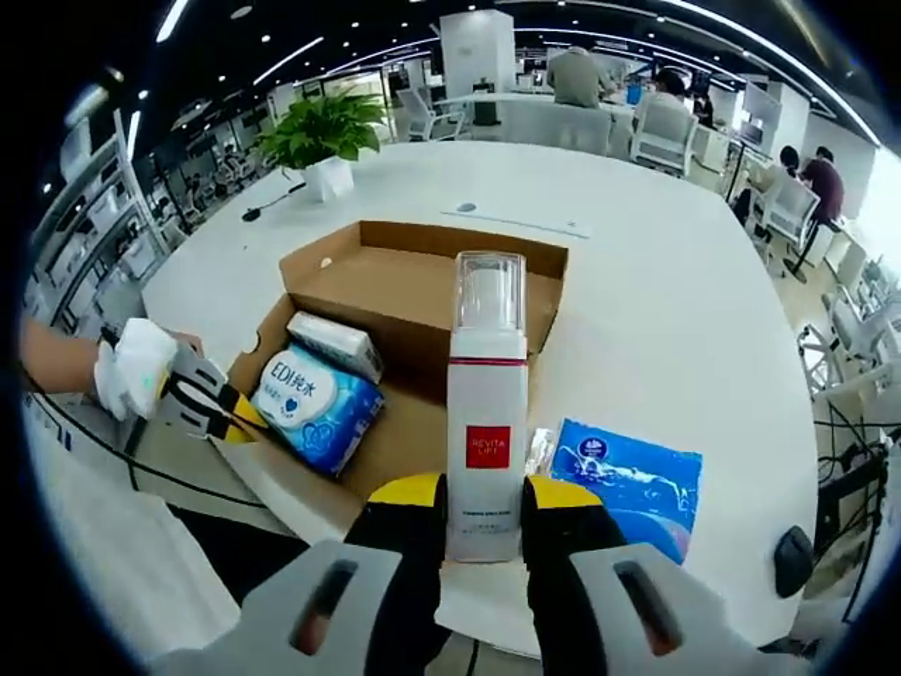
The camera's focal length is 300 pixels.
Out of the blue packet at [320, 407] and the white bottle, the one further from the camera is the blue packet.
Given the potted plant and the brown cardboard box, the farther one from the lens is the potted plant.
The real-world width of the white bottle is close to 3 centimetres.
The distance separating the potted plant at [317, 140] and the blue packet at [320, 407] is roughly 70 centimetres.
